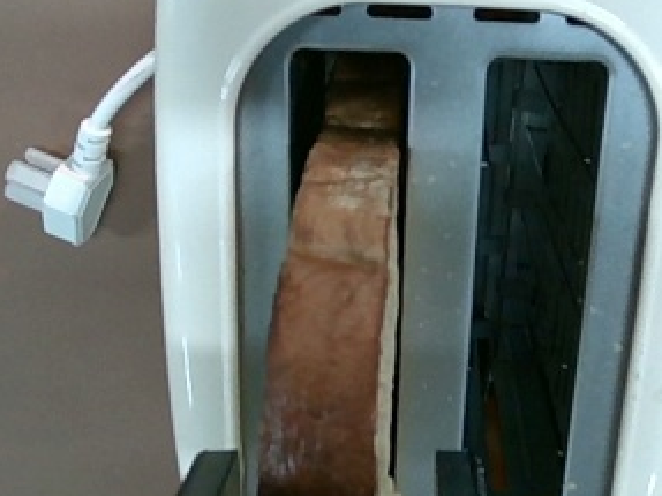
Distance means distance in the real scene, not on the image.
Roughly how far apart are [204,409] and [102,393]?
8.39 inches

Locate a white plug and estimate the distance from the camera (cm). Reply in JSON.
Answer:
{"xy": [63, 188], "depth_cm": 34.8}

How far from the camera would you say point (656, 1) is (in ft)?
0.558

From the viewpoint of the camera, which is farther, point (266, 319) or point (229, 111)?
point (266, 319)

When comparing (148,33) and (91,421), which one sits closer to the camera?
(148,33)

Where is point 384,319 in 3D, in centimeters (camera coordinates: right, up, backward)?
(0.9, -1.1, -14.7)

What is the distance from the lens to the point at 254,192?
19.9cm

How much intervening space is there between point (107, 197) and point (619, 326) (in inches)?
9.21

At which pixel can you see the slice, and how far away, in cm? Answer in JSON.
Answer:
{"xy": [333, 294], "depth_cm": 14.8}

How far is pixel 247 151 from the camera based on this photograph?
195mm

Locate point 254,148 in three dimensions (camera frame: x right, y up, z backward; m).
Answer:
(-0.016, 0.022, -0.194)

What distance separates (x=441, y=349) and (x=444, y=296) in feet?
0.045

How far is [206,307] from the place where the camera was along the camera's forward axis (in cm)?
20.9

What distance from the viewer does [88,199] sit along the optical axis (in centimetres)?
35.2

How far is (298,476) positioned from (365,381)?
0.017 metres

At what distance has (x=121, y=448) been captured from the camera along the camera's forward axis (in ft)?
1.411

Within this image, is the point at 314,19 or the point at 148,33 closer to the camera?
the point at 314,19

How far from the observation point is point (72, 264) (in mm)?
393

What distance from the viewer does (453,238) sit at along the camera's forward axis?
20.1 centimetres
